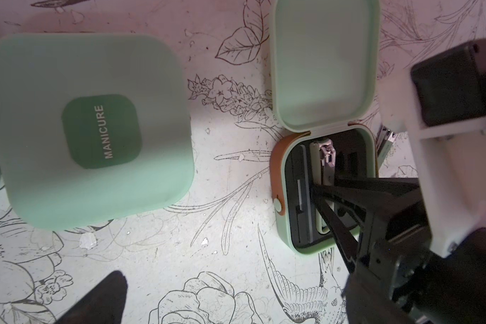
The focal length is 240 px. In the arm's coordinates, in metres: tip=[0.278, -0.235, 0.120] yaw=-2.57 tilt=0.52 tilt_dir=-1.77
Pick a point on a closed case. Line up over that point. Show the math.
Closed case: pixel (86, 128)
Where the gripper would land: (188, 204)
Gap right in the image ≈ -0.064 m
Gap up in the image ≈ 0.059 m
Image right, in the arm's axes = (cos(yaw), sin(yaw)) = (cos(-2.57), sin(-2.57)) = (-0.841, -0.541)
Image up, in the arm's axes = (-sin(yaw), cos(yaw)) = (0.541, -0.841)
Move = gap right × image right + gap up × image up = -0.064 × (-0.841, -0.541) + 0.059 × (0.541, -0.841) = (0.086, -0.015) m
New position = tip + move = (0.278, -0.235) + (0.086, -0.015) = (0.364, -0.250) m
Distance to move = √(0.086² + (-0.015)²) = 0.087 m
Lined up before the move (within 0.02 m)? 0.087 ≥ 0.02, so no
